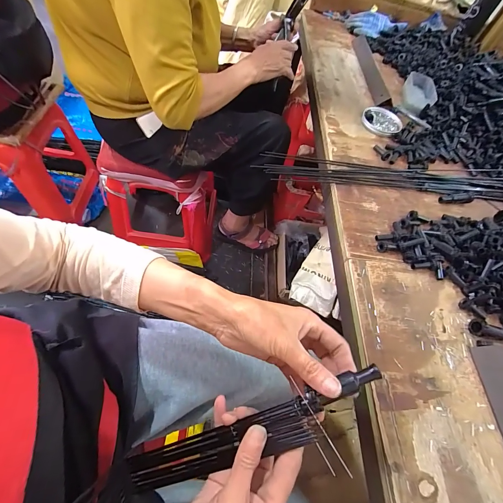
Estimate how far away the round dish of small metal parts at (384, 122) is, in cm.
63.7
